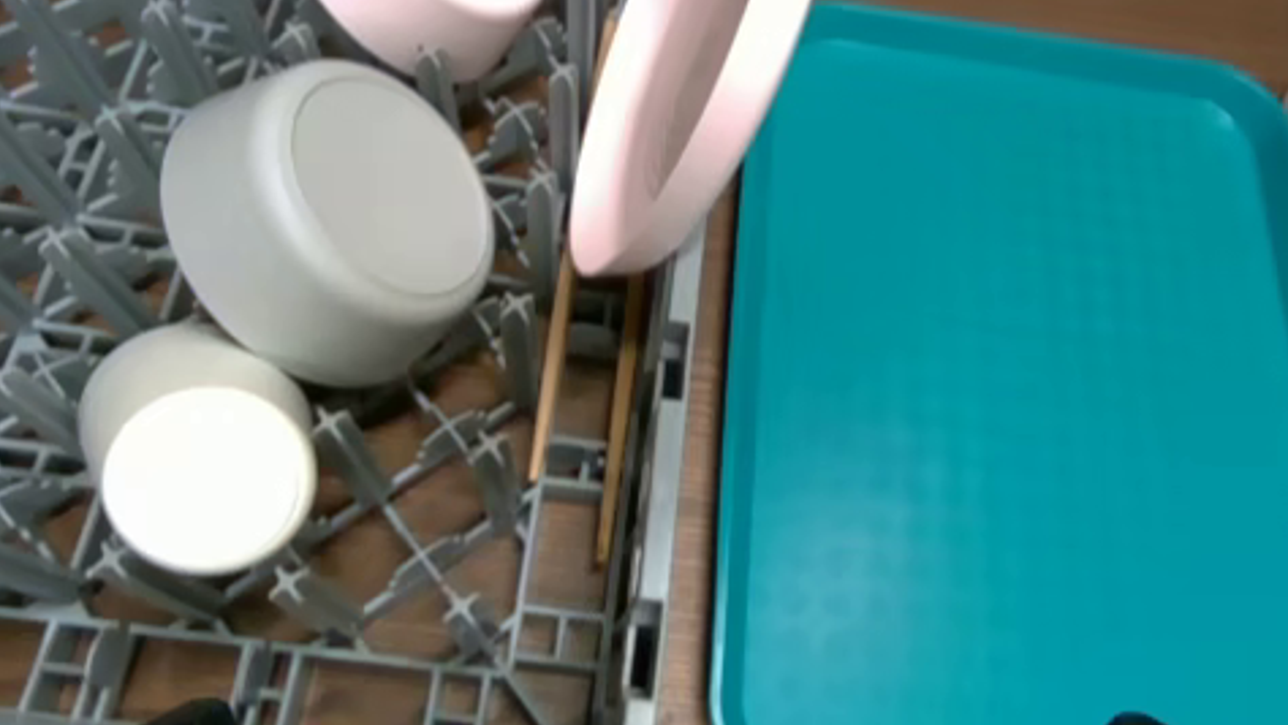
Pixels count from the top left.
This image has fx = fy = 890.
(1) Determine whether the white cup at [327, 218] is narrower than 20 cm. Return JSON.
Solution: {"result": true}
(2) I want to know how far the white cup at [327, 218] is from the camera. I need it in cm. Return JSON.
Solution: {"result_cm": 27.9}
